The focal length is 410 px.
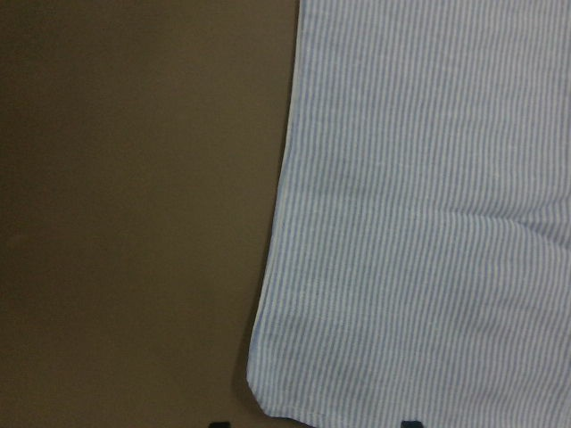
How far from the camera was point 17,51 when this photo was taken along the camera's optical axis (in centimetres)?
15.6

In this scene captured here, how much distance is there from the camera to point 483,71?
0.566 feet

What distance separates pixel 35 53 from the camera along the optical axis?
157 mm

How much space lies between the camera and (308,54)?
0.165m

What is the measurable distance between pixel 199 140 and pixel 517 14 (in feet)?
0.469

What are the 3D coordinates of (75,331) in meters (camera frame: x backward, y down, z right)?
(-0.159, 0.044, -0.081)

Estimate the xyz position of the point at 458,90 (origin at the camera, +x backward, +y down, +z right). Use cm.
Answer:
(-17.1, -5.2, 7.1)

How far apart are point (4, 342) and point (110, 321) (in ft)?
0.131

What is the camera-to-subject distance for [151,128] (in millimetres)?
161

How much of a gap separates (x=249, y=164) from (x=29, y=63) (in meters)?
0.091

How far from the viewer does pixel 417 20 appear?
0.557ft

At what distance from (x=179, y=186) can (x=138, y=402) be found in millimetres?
86

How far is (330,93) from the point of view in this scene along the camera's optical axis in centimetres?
16.6

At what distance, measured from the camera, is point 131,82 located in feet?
0.526

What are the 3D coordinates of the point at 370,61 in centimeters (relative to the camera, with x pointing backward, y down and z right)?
(-16.8, -6.3, 3.4)

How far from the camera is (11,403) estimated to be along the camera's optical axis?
0.157 meters

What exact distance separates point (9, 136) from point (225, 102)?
82 mm

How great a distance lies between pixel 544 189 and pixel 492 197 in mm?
24
